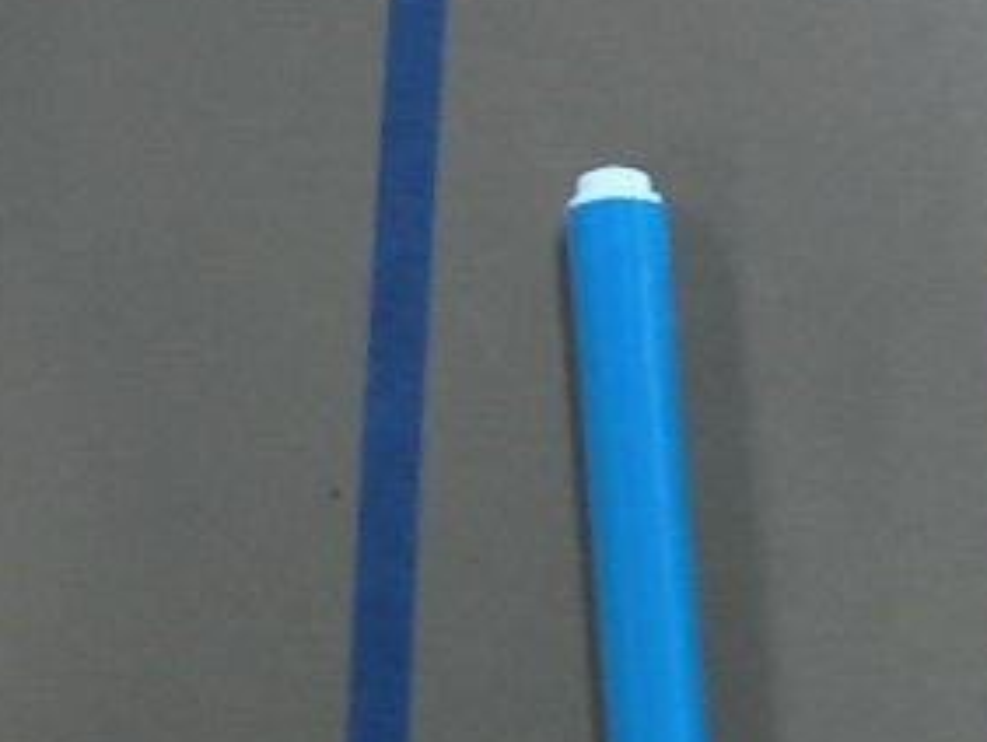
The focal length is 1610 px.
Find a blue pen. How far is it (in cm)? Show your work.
Position in the image: (614, 229)
Endpoints: (595, 613), (693, 605)
Span in the image = sqrt((693 - 595)^2 + (613 - 605)^2) = 98 px
True span: about 1.5 cm
Distance from the camera = focal length * true span / span in the image = 1610 * 1.5 / 98 = 24.6 cm
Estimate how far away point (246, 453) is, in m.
0.258
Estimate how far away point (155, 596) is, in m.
0.255
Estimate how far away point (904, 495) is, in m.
0.253
